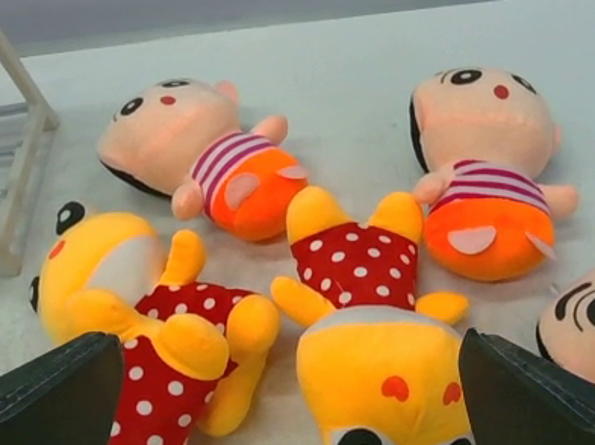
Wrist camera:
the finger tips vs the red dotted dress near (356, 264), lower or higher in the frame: lower
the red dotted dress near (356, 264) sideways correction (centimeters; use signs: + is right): +4.6
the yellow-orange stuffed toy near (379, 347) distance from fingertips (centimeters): 18.9
